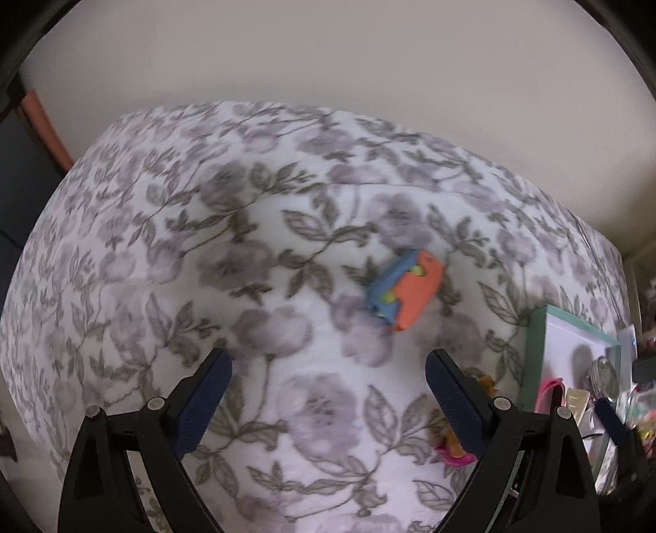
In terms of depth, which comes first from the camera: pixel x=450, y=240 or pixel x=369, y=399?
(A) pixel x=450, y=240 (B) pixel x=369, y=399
(B)
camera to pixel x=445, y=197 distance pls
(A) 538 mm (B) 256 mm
(B)
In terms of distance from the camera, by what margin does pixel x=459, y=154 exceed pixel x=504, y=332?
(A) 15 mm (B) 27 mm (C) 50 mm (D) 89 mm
(D)
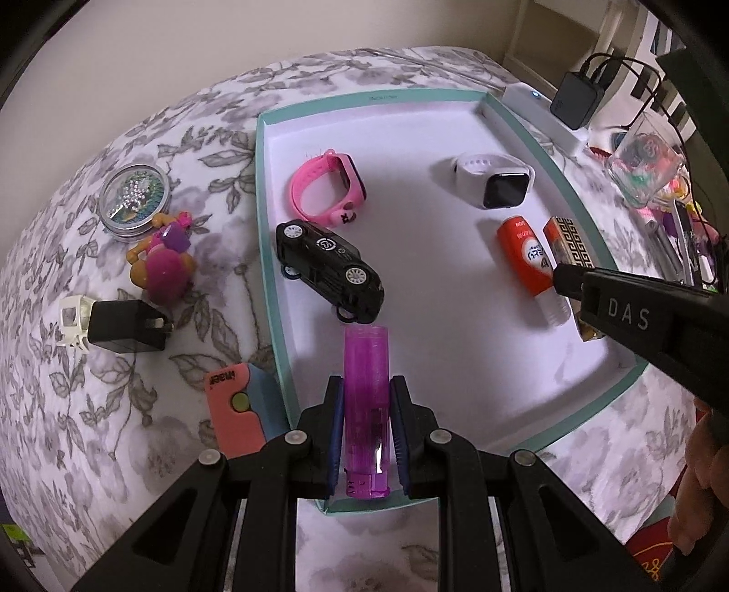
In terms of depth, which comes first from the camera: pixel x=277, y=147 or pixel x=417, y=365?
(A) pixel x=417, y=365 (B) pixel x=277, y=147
(A)
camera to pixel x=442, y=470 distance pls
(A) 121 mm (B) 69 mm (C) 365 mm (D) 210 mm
(B)
